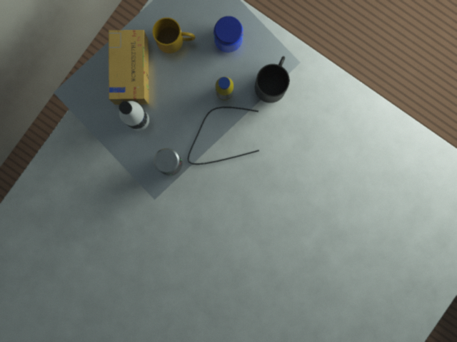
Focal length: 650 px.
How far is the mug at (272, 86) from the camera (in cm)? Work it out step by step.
Physical size ≈ 10.0 cm
Edges: (268, 64), (275, 101)
Size in pixels = √((275 − 268)² + (101 − 64)²) = 38 px
Depth = focal length × physical size ÷ size in pixels = 650 × 10.0 ÷ 38 = 171.1 cm
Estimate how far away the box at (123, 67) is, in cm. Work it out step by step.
Physical size ≈ 10.3 cm
Edges: (108, 67), (148, 67)
Size in pixels = 148 − 108 = 40 px
Depth = focal length × physical size ÷ size in pixels = 650 × 10.3 ÷ 40 = 167.4 cm
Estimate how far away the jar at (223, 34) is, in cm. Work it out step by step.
Physical size ≈ 7.5 cm
Edges: (213, 34), (242, 34)
Size in pixels = 242 − 213 = 29 px
Depth = focal length × physical size ÷ size in pixels = 650 × 7.5 ÷ 29 = 168.1 cm
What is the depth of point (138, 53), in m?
1.697
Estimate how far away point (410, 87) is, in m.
2.550
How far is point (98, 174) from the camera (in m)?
1.776
